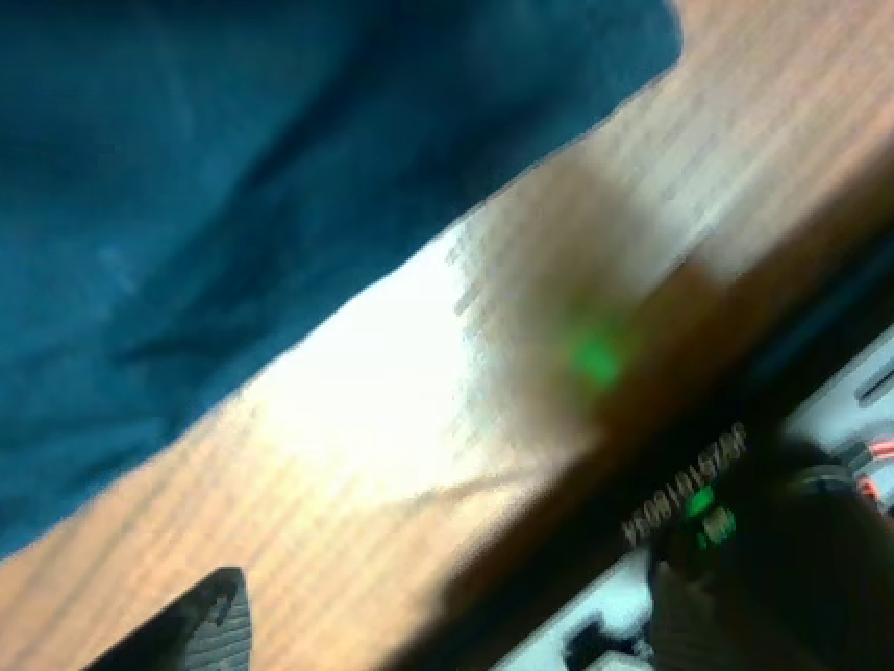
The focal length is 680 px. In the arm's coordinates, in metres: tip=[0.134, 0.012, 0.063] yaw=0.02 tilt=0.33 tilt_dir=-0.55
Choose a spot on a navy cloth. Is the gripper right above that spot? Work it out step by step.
Navy cloth: at (107, 184)
Going straight down, the gripper lands at: (354, 335)
Error right in the picture ≈ -0.042 m
Error up in the picture ≈ 0.042 m
Picture right, in the arm's axes = (cos(yaw), sin(yaw)) = (cos(0.02), sin(0.02)) = (1.000, 0.020)
Picture up, in the arm's axes = (-sin(yaw), cos(yaw)) = (-0.020, 1.000)
Move = error right × picture right + error up × picture up = -0.042 × (1.000, 0.020) + 0.042 × (-0.020, 1.000) = (-0.043, 0.041) m
New position = tip + move = (0.134, 0.012) + (-0.043, 0.041) = (0.091, 0.053) m
Length of the move = √((-0.043)² + 0.041²) = 0.059 m
Lined up (within 0.02 m)? 0.059 ≥ 0.02, so no
